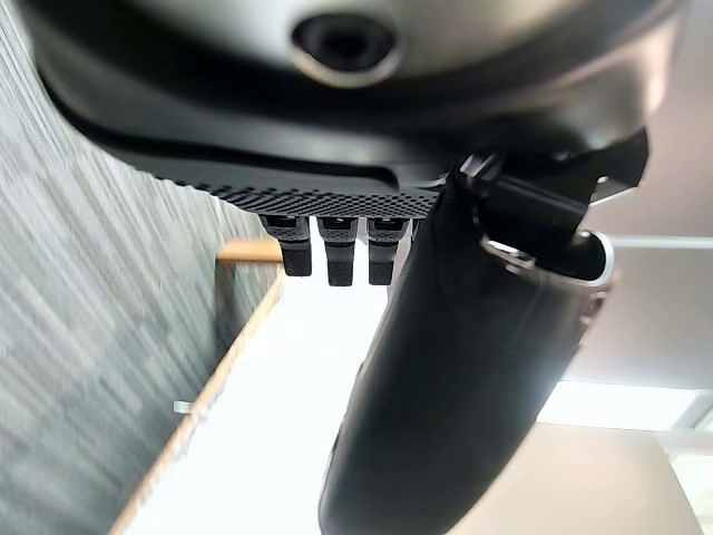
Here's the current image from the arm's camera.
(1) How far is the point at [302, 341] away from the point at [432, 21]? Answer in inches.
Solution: 34.3 in
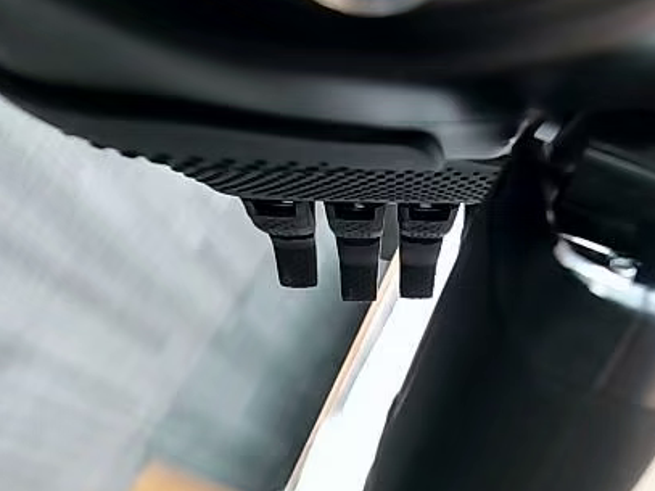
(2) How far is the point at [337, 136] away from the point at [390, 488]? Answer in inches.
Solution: 2.0 in
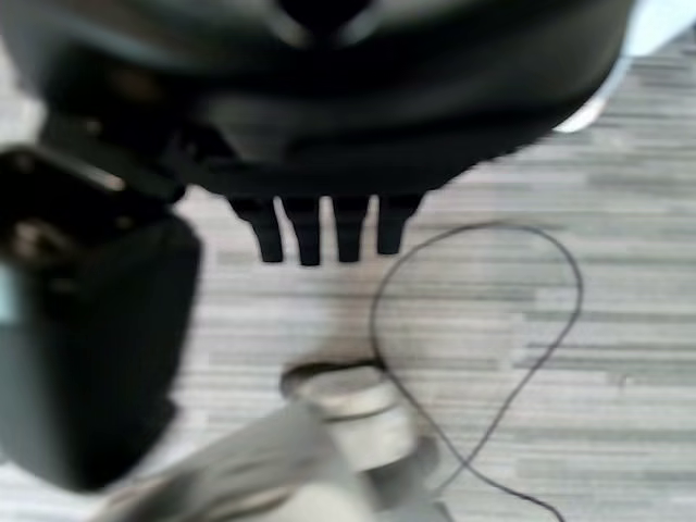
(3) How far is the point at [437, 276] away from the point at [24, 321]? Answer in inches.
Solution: 23.0 in
